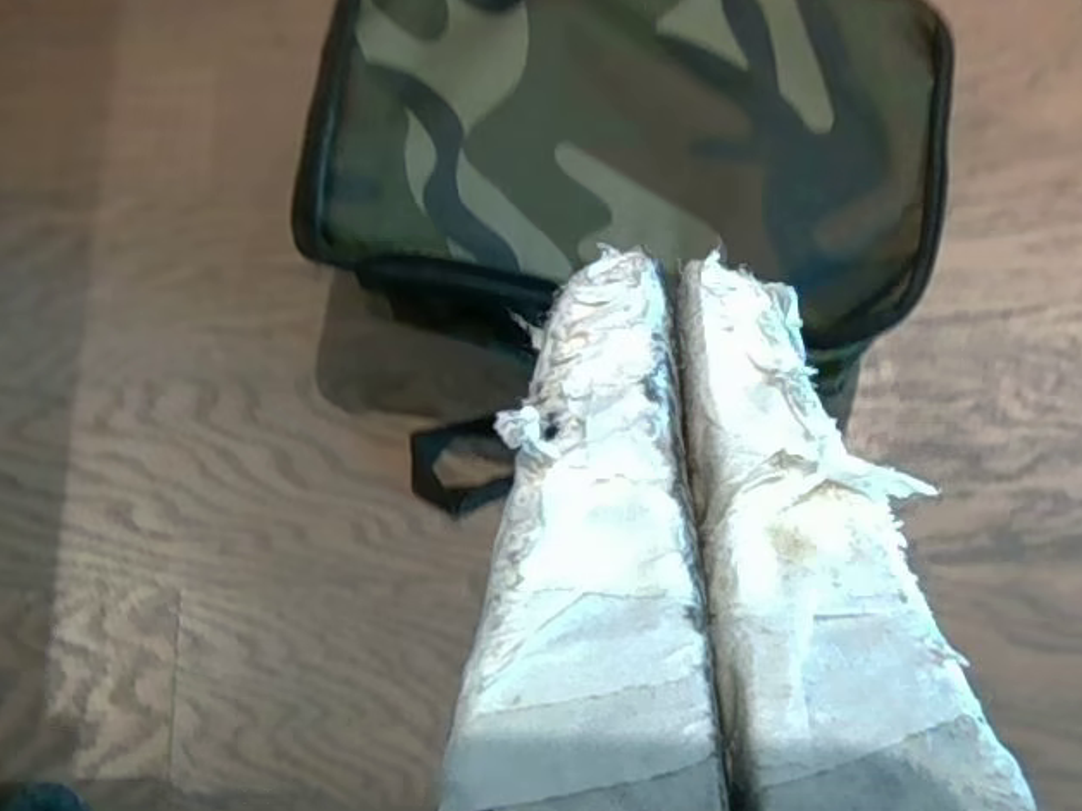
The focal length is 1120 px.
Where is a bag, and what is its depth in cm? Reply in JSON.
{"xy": [579, 102], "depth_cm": 55.2}
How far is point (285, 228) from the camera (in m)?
0.728
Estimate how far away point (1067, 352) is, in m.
0.679
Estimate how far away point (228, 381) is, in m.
0.702
